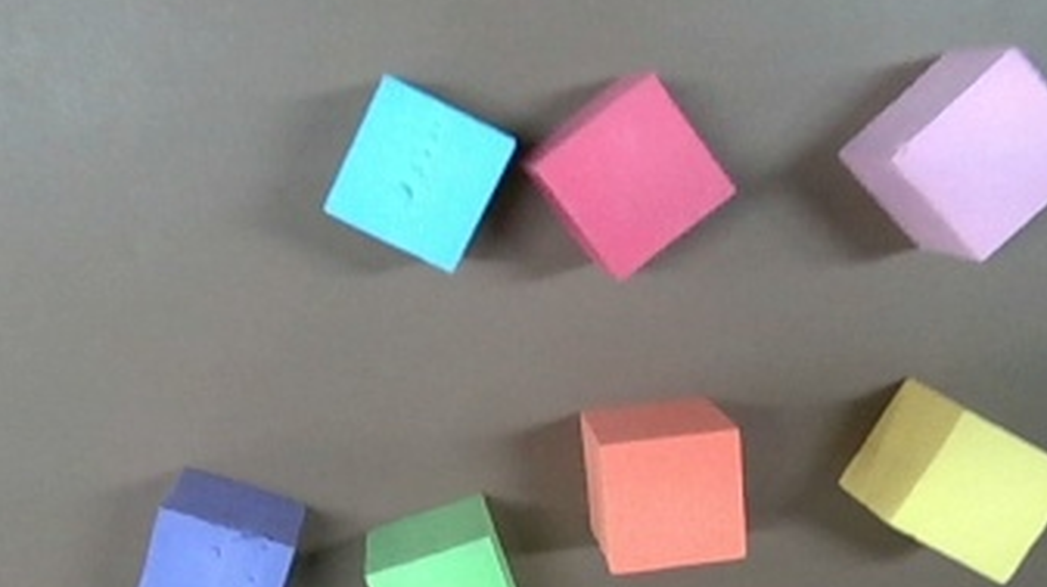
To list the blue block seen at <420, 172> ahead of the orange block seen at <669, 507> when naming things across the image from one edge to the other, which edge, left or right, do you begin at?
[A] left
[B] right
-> A
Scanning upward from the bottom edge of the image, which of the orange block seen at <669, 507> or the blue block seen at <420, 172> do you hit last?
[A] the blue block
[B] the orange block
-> A
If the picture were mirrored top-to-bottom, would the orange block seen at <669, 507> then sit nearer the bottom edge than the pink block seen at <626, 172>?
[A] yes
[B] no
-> B
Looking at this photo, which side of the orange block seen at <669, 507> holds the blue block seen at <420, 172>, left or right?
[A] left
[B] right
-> A
